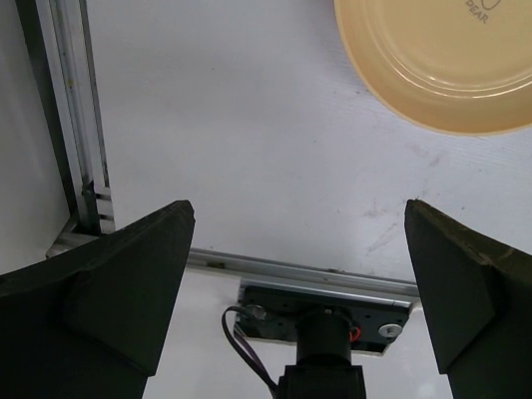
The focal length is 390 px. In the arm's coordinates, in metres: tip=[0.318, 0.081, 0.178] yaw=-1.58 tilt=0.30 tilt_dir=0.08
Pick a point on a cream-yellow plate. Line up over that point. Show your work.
Cream-yellow plate: pixel (482, 25)
Going straight down, the gripper lands at: (308, 62)
Offset right in the image ≈ 0.110 m
Offset up in the image ≈ 0.032 m
Image right, in the arm's axes = (cos(yaw), sin(yaw)) = (cos(-1.58), sin(-1.58)) = (-0.009, -1.000)
Image up, in the arm's axes = (-sin(yaw), cos(yaw)) = (1.000, -0.009)
Move = offset right * image right + offset up * image up = 0.110 * (-0.009, -1.000) + 0.032 * (1.000, -0.009) = (0.031, -0.110) m
Target = tip + move = (0.318, 0.081) + (0.031, -0.110) = (0.349, -0.029) m
Distance to move = sqrt(0.031^2 + (-0.110)^2) = 0.114 m
Already lined up (within 0.02 m)? 0.114 >= 0.02, so no
